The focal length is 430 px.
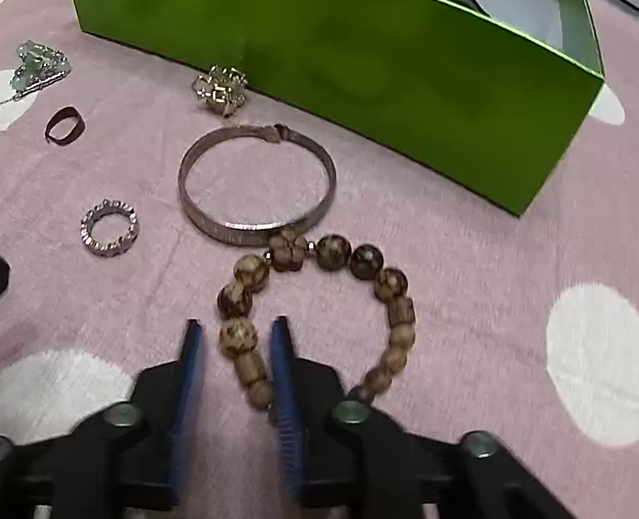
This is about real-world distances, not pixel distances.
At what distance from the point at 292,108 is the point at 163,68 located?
0.247 feet

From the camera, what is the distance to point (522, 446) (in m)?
0.123

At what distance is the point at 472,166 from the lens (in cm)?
16.7

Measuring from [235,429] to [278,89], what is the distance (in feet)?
0.477

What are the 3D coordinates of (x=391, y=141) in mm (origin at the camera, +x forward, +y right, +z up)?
(179, 32, 50)

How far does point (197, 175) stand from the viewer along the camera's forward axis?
0.536 feet

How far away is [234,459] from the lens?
112 millimetres

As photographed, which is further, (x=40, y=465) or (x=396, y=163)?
(x=396, y=163)

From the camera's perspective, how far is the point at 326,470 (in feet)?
0.241

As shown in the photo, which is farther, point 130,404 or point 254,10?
point 254,10

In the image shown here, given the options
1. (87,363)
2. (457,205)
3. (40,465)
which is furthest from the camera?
(457,205)

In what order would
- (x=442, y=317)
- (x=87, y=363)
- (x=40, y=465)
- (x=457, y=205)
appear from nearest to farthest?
(x=40, y=465) → (x=87, y=363) → (x=442, y=317) → (x=457, y=205)

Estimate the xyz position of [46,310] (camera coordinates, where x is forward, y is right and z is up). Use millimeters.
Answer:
(124, -91, -19)

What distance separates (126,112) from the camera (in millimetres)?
179

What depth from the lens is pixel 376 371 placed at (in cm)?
12.8

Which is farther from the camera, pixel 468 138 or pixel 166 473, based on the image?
pixel 468 138

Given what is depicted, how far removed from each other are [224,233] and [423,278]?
0.238 feet

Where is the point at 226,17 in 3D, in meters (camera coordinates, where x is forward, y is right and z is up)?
(0.165, -0.038, 0.107)

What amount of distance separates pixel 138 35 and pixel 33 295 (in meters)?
0.155

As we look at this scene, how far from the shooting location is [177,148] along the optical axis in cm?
17.0

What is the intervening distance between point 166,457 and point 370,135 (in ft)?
0.501

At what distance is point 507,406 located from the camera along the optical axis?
130mm

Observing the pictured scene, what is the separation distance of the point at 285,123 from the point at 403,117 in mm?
53
